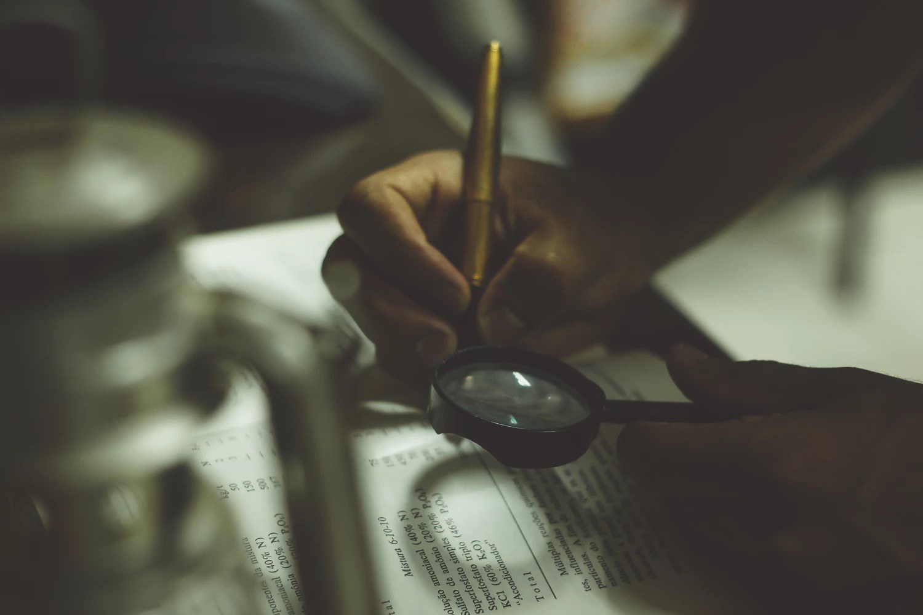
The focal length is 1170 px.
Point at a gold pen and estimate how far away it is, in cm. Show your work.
Pixel: (482, 171)
Edge pixels: (472, 306), (493, 40)
Span in the image = √((493 − 472)² + (306 − 40)²) = 267 px
True span ≈ 10.8 cm
Distance = focal length × true span / span in the image = 1170 × 10.8 / 267 = 47.3 cm
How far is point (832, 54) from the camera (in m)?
0.537
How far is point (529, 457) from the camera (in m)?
0.396
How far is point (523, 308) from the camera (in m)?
0.445
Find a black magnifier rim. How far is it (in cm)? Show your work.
Pixel: (519, 436)
Edge pixels: (430, 392), (598, 428)
Span in the image = √((598 − 430)² + (428 − 392)²) = 172 px
True span ≈ 5.8 cm
Distance = focal length × true span / span in the image = 1170 × 5.8 / 172 = 39.5 cm
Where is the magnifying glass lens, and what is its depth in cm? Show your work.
Pixel: (514, 395)
Edge pixels: (437, 379), (590, 412)
Span in the image = √((590 − 437)² + (412 − 379)²) = 157 px
True span ≈ 5.6 cm
Distance = focal length × true span / span in the image = 1170 × 5.6 / 157 = 41.7 cm
